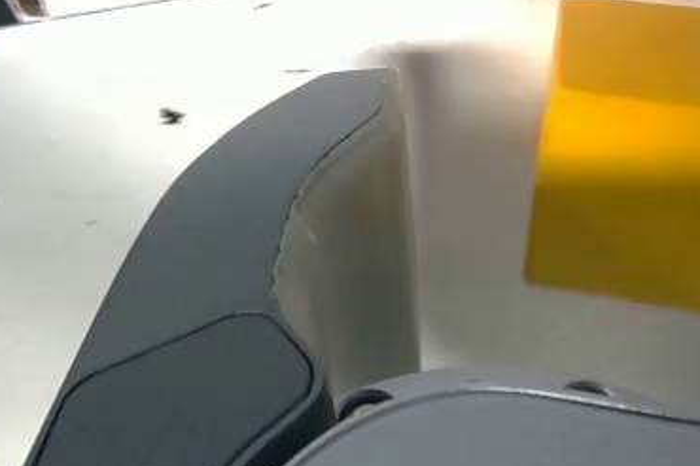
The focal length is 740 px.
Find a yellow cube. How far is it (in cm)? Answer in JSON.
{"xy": [683, 129], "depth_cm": 10.9}
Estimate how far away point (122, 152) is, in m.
0.194
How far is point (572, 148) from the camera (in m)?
0.114
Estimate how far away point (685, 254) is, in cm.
11.9
